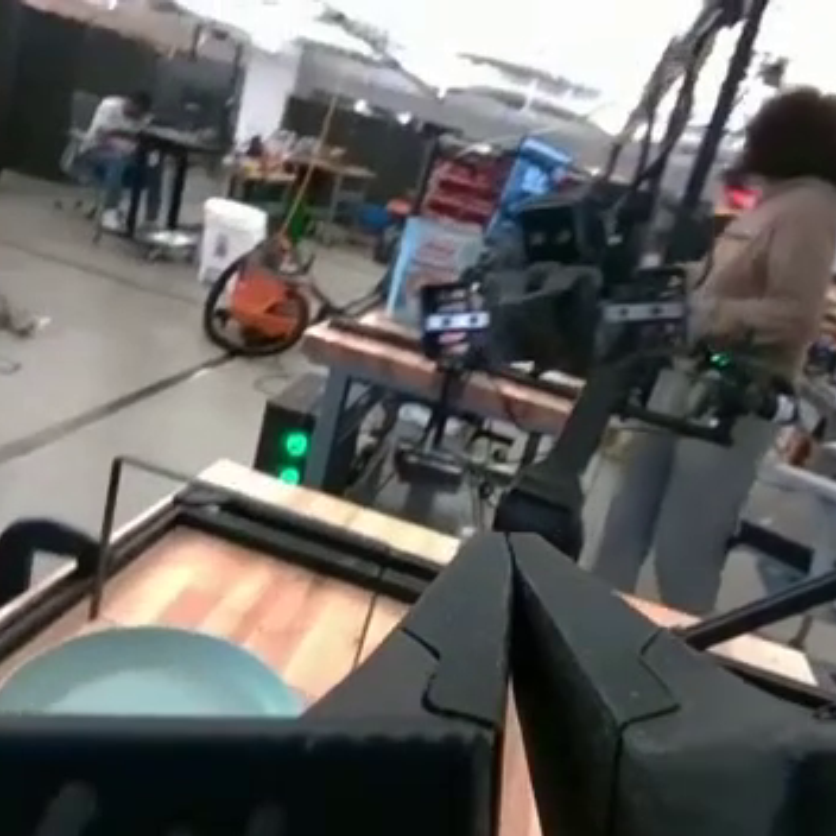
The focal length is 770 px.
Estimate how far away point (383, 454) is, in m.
2.77
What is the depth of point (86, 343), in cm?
376.8
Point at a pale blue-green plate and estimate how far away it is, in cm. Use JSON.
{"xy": [146, 668], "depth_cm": 52.4}
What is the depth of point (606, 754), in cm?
6.4
